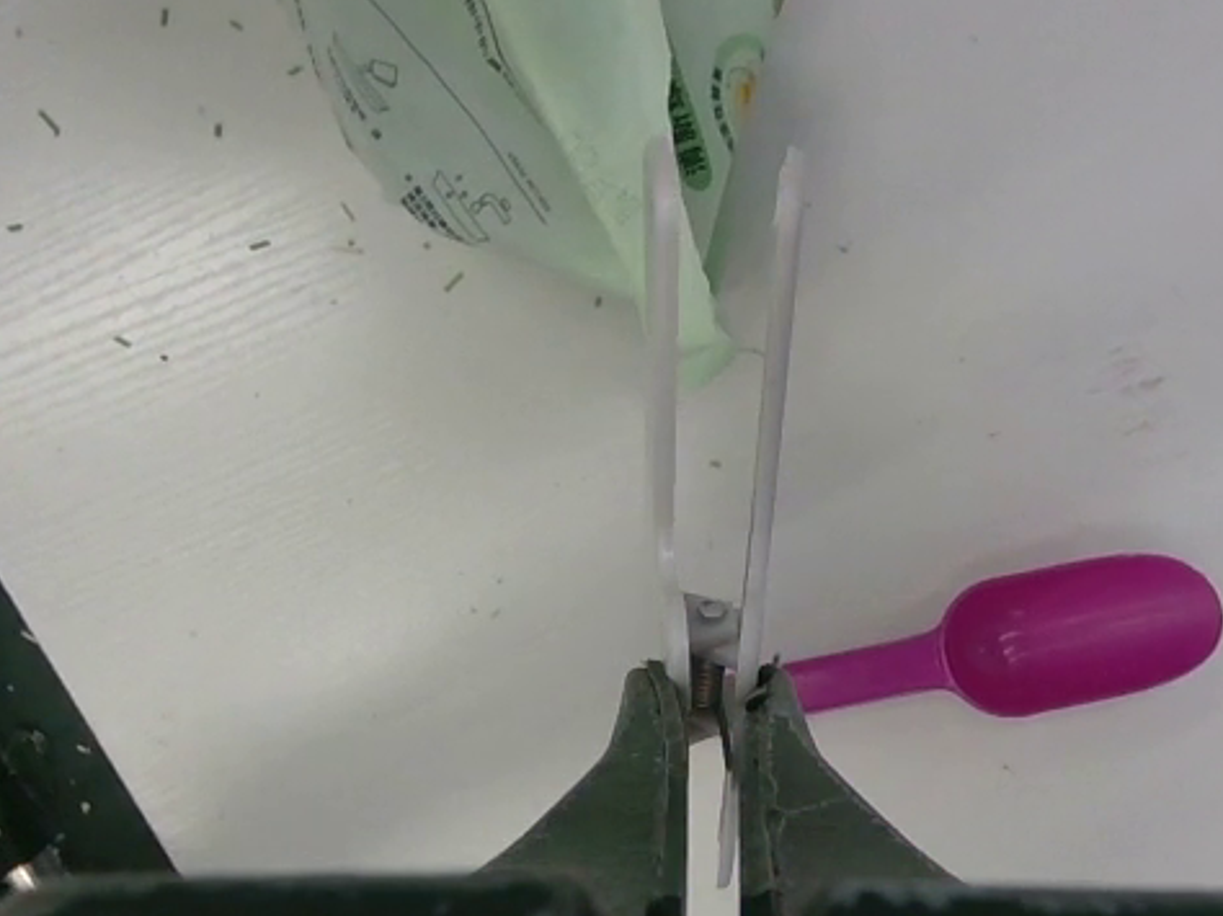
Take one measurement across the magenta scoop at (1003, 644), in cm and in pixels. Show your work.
Actual size ≈ 5.8 cm
Edge pixels: (990, 578), (1018, 714)
Size in pixels = sqrt((1018 - 990)^2 + (714 - 578)^2) = 139 px
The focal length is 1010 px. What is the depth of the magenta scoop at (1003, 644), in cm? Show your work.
Distance = focal length * actual size / size in pixels = 1010 * 5.8 / 139 = 42.1 cm
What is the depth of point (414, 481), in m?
0.407
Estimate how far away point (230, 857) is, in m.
0.407
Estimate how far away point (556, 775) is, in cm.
42.6
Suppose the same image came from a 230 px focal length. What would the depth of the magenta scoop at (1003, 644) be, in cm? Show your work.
Distance = focal length * actual size / size in pixels = 230 * 5.8 / 139 = 9.6 cm
